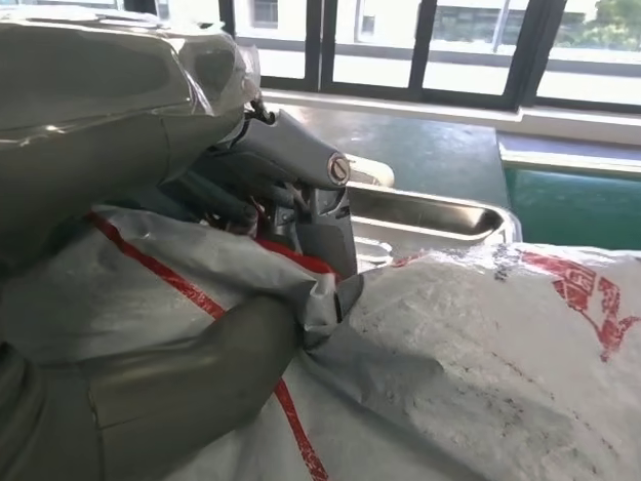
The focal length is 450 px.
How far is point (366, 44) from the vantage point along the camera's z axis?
218.7cm

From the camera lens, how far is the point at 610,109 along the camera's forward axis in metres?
2.108

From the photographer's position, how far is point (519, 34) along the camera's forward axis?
2.012 meters

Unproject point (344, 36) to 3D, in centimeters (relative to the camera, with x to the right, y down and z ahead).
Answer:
(11.3, -100.3, 219.2)

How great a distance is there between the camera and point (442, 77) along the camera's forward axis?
2.191 meters

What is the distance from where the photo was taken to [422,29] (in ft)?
6.874

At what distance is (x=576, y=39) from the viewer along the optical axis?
2020 mm

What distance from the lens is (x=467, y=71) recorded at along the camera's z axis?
7.064ft

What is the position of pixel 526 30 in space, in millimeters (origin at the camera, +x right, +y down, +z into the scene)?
(904, -926, 1998)

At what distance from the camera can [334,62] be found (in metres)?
2.254

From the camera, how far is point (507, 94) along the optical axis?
7.013ft

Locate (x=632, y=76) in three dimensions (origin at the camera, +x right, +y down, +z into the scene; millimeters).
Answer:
(1392, -735, 2053)
